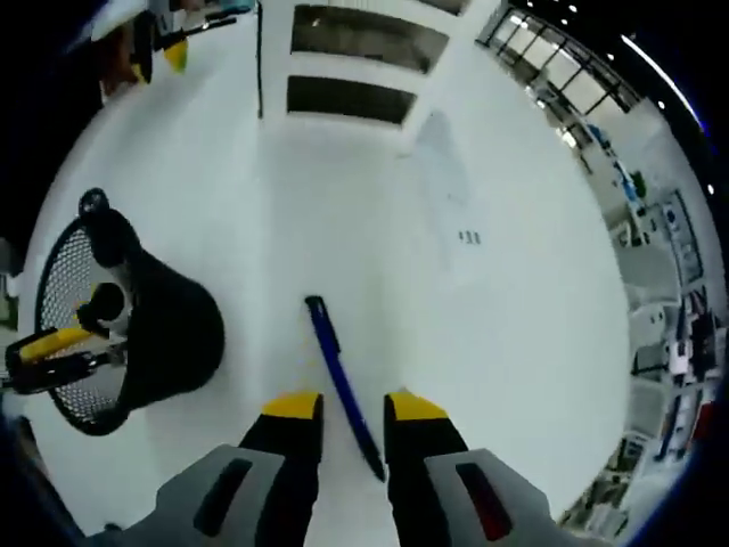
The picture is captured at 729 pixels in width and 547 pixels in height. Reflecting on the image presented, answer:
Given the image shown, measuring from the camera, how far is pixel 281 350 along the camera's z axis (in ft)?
0.477

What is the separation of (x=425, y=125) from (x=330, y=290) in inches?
9.14

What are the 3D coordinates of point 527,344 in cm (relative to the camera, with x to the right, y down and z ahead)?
(17.0, 6.2, 19.2)

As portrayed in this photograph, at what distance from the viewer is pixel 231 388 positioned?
131 mm

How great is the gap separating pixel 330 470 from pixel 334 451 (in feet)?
0.052

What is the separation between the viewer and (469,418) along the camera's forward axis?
0.160 m

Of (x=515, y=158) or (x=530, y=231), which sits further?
(x=515, y=158)

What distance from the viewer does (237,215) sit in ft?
0.529

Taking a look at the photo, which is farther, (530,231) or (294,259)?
(530,231)

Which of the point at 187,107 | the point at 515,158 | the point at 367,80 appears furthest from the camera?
the point at 515,158

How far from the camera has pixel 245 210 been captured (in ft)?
0.537

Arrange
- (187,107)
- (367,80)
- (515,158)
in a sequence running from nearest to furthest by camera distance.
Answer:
1. (367,80)
2. (187,107)
3. (515,158)

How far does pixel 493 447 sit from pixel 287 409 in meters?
0.194

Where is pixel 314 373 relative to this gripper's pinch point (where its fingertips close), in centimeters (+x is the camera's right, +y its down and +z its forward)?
(-3.9, 0.3, 1.9)

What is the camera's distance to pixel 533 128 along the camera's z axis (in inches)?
14.57

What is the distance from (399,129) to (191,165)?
8.09 inches

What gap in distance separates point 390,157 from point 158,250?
220 millimetres

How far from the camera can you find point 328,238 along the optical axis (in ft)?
0.567

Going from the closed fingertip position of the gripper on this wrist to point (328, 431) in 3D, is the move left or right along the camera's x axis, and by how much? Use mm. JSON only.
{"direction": "left", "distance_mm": 30}

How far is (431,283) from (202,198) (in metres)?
0.197

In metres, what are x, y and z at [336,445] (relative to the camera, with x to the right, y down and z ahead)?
(-0.014, 0.109, 0.135)

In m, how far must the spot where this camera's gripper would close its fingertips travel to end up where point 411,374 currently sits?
0.043

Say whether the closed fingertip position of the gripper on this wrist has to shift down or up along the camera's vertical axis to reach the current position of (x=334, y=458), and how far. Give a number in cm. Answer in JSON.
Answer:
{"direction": "down", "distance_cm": 6.5}

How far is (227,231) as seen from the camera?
0.514 ft

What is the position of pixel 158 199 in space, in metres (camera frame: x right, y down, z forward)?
(-0.173, -0.072, 0.148)

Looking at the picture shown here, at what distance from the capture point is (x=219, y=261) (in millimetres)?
150

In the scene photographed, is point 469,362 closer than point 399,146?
Yes
